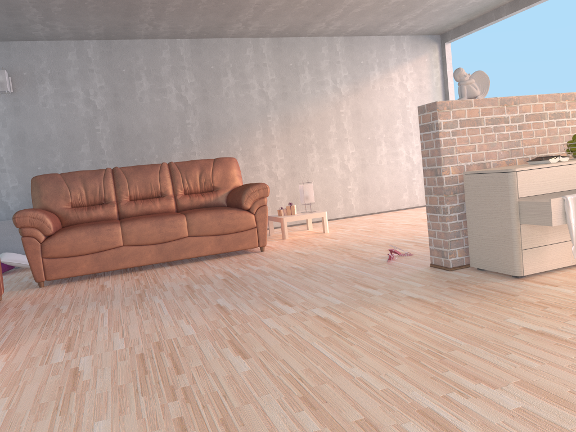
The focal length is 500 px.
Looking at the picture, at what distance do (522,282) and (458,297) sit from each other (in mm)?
431

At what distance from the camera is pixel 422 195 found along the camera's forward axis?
7328mm

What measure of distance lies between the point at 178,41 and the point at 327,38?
199 centimetres

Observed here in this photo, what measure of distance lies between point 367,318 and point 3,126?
4.92 metres

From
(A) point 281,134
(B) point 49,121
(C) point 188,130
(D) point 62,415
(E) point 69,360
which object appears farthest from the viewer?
(A) point 281,134

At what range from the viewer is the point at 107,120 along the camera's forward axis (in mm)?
5830

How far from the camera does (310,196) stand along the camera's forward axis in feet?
18.7

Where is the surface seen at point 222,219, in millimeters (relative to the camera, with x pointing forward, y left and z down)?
(4555, 598, 33)

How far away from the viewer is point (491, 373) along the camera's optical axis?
1.64m

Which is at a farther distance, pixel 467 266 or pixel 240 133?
pixel 240 133

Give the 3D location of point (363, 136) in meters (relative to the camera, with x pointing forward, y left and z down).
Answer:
(6.96, -1.06, -1.10)

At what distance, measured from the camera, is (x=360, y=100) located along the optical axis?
22.7 ft

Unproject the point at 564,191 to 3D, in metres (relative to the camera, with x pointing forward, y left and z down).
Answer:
(3.01, -1.67, -0.15)

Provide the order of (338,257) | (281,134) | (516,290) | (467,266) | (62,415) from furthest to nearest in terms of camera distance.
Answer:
(281,134) → (338,257) → (467,266) → (516,290) → (62,415)

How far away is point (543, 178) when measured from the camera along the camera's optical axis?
277 centimetres

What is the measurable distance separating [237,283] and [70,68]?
374 cm

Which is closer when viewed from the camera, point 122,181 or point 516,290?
point 516,290

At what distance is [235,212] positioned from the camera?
182 inches

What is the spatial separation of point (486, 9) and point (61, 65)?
515 cm

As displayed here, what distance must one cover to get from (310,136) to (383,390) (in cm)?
535

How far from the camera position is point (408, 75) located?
7156mm

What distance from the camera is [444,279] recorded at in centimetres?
293

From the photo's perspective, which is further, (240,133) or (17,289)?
(240,133)
